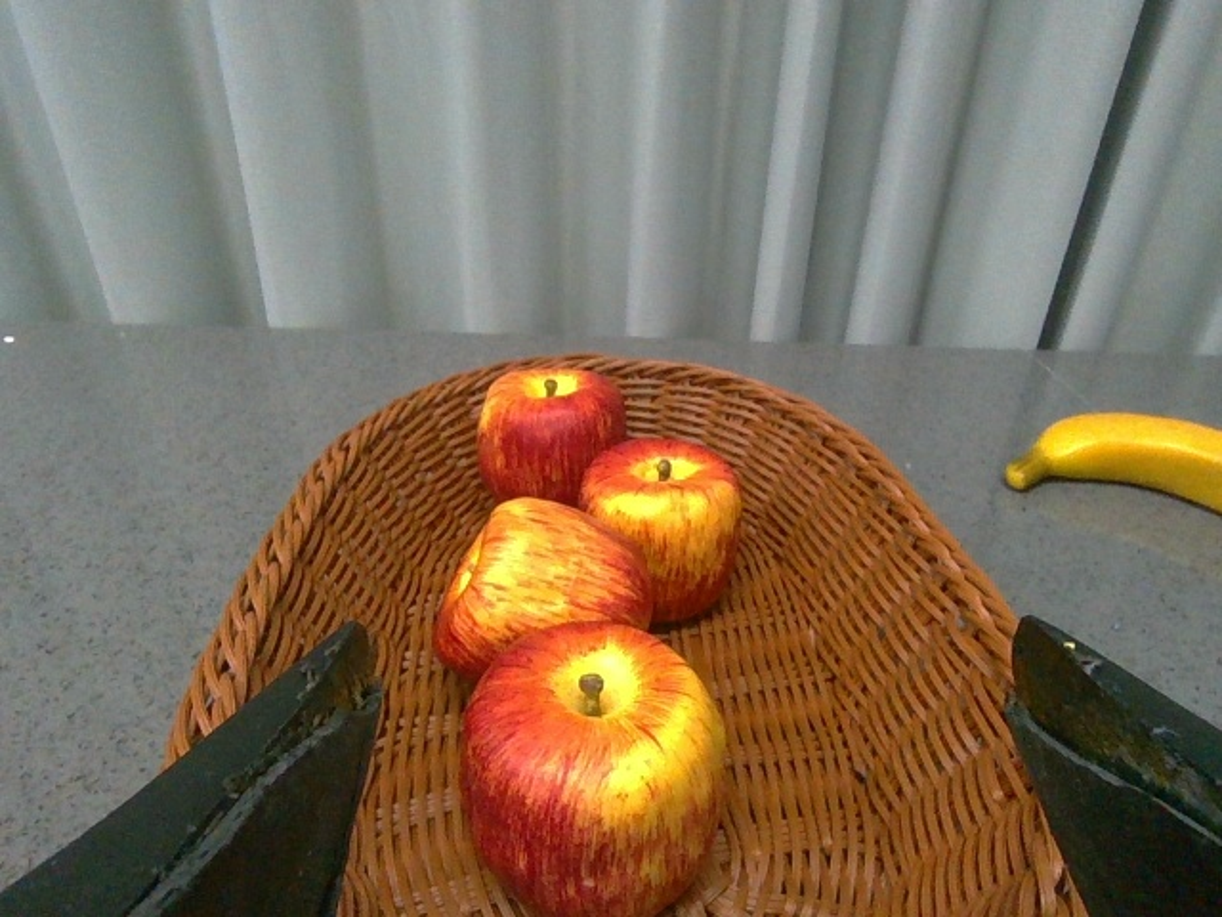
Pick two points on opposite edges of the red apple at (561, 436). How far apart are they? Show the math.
Physical size ≈ 6.5 cm
Endpoints: (478, 436), (625, 436)
Apparent size = 625 − 478 = 147 px
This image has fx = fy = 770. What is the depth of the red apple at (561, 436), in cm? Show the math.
Depth = focal length × physical size ÷ apparent size = 770 × 6.5 ÷ 147 = 34.0 cm
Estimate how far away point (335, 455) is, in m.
0.317
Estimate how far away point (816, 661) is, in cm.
29.3
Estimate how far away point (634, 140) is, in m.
0.571
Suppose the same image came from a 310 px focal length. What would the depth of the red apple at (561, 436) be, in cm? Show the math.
Depth = focal length × physical size ÷ apparent size = 310 × 6.5 ÷ 147 = 13.7 cm
